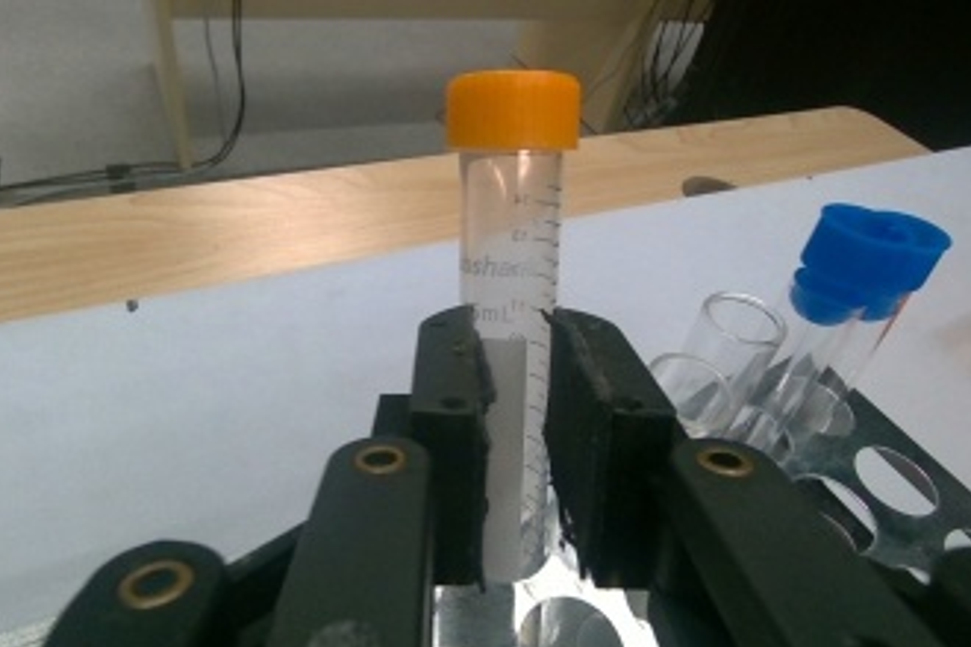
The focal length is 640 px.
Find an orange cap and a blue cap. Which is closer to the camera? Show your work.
Orange cap: pixel (513, 110), depth: about 8.5 cm
Blue cap: pixel (875, 251), depth: about 11.7 cm
Depths: 8.5 < 11.7
Answer: orange cap
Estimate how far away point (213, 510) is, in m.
0.20
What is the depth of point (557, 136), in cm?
8.8
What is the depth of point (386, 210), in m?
0.35
